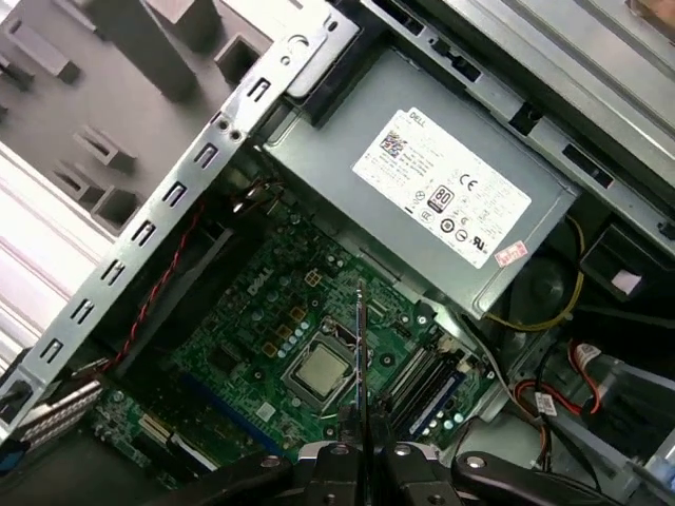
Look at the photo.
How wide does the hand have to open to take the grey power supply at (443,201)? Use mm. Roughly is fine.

My estimate is 115 millimetres.

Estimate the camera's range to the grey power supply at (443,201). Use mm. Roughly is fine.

199 millimetres from the camera.

